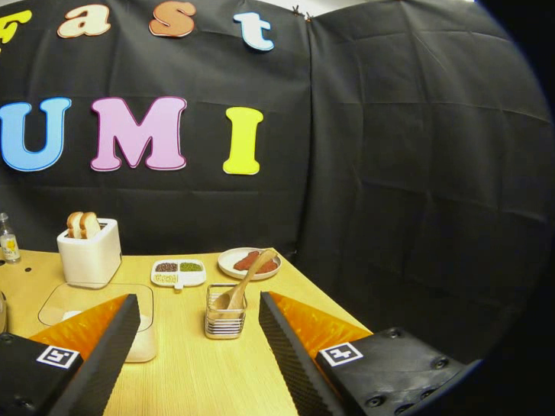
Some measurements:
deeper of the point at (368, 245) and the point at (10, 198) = point at (368, 245)
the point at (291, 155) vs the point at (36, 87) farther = point at (291, 155)
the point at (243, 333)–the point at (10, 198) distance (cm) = 94.6
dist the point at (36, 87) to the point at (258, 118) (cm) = 95.2
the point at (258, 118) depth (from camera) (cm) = 101.5
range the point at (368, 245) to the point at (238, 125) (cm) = 80.8
